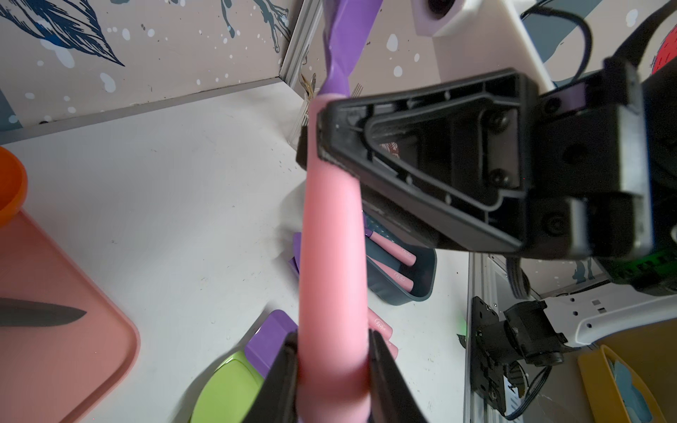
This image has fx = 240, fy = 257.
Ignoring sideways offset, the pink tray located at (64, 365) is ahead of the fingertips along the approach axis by 6.6 cm.
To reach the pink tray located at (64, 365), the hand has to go left.
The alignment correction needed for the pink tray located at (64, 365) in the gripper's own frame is 24.0 cm left and 12.5 cm down.
